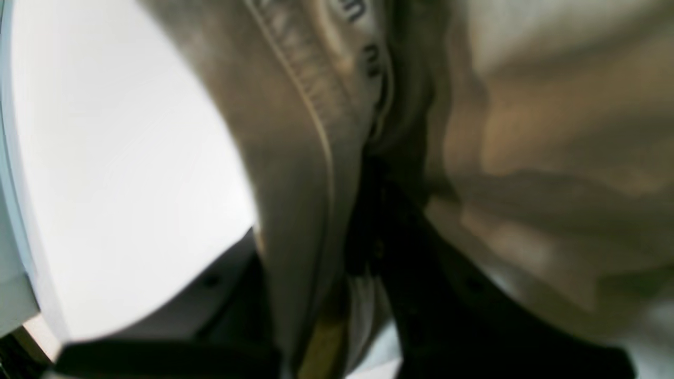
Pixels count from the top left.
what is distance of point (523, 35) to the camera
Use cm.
It's roughly 8.9 cm from the lens.
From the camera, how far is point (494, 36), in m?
I'd say 0.091 m.
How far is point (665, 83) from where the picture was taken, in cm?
I'd estimate 8.2 cm.
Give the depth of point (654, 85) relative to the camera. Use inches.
About 3.2 in from the camera.
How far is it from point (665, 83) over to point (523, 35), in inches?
Approximately 1.7 in.
